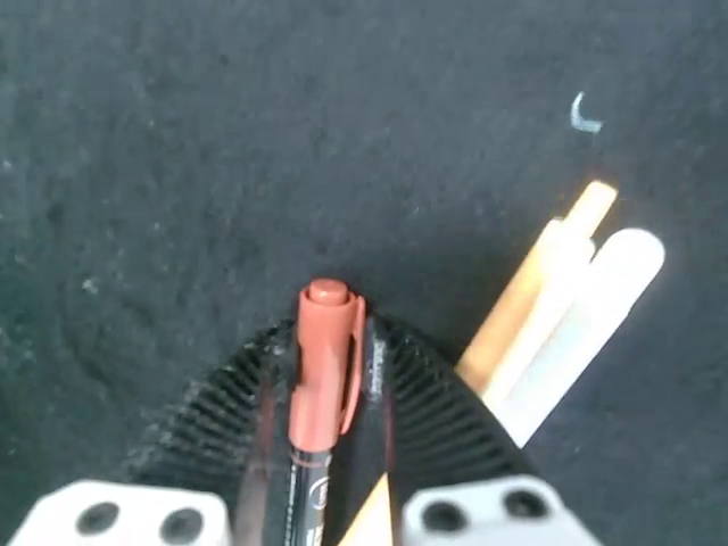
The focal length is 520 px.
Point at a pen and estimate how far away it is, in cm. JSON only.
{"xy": [330, 332], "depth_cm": 11.2}
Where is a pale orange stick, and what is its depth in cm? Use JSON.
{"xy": [370, 528], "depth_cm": 13.6}
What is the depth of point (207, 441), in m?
0.090
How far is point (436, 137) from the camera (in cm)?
10.2
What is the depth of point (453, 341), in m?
0.122
